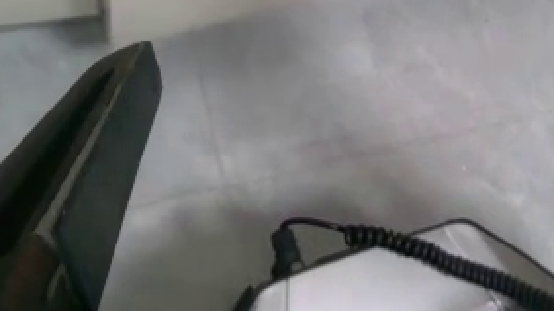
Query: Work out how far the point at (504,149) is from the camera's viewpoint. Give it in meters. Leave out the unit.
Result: 0.993
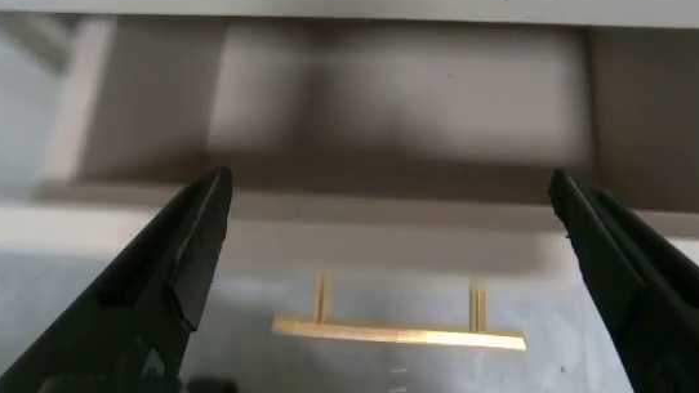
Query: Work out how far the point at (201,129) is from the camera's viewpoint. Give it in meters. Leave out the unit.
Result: 0.364
